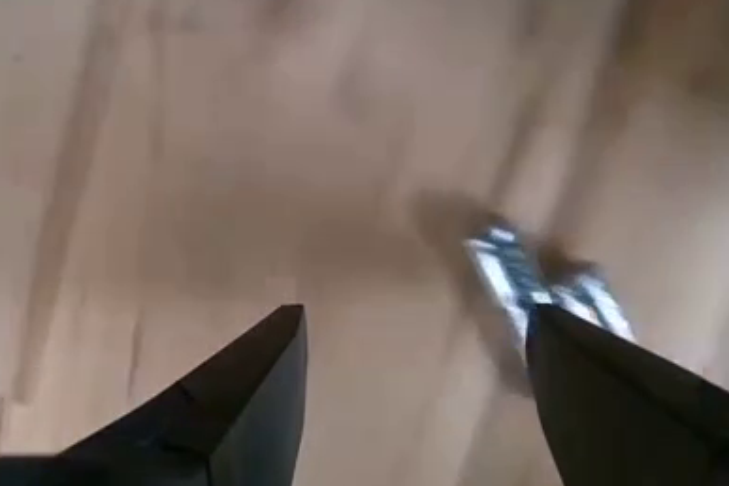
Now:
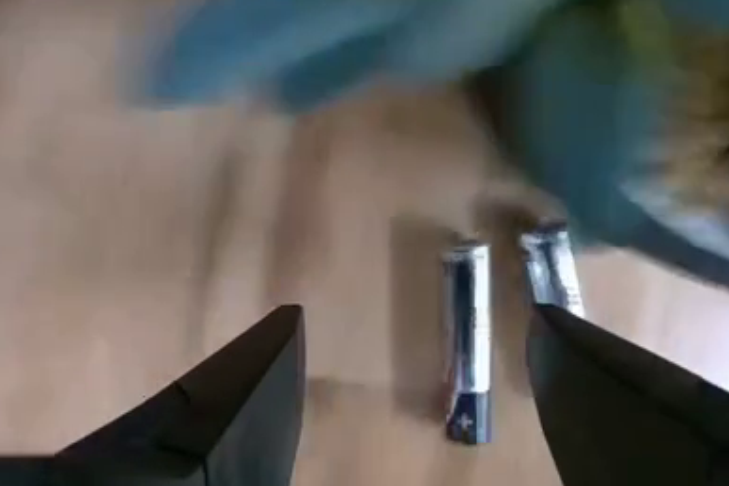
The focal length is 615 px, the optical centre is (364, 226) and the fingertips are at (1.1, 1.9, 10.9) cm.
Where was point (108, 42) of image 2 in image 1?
out of view
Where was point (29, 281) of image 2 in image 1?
[335, 223]
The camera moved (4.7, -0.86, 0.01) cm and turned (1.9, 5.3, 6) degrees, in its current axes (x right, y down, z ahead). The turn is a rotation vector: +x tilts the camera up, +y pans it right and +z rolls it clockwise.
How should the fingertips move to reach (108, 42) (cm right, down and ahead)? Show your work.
In image 1: out of view, so can't triangulate
Estimated depth ≈ 12.0 cm
Right of the camera = (x − centre x) × depth / focal length = (108 − 364) × 12.0 / 615 = -5.0 cm
Down from the camera = (y − centre y) × depth / focal length = (42 − 226) × 12.0 / 615 = -3.6 cm
From the fingertips = (right, down, depth) − fingertips = (-5.0, -3.6, 12.0) − (1.1, 1.9, 10.9) = (-6.1, -5.5, 1.1) cm
Would the fingertips close on that exact spot? no
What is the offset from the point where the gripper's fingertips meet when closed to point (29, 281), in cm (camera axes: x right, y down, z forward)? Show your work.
In image 1: (335, 223)
Lens distortion: small
Corrected for the turn = (335, 223) rotated by (-1.9, -5.3, -6) degrees = (279, 250)
Shift in x = 279 − 29 = 250 px
Pixels from centre = 279 − 364 = -85 px
Depth = (focal length × move right − pixels from centre × move ahead) / shift = (615 × 4.7 − (-85) × 0.01) / 250 = (2890.5 − (-0.85)) / 250 = 2891.35 / 250 = 11.6 cm
Right of the camera = (x − centre x) × depth / focal length = (29 − 364) × 11.6 / 615 = -6.3 cm
Down from the camera = (y − centre y) × depth / focal length = (281 − 226) × 11.6 / 615 = 1.0 cm
From the fingertips = (right, down, depth) − fingertips = (-6.3, 1.0, 11.6) − (1.1, 1.9, 10.9) = (-7.4, -0.9, 0.7) cm
Would the fingertips close on that exact spot? no
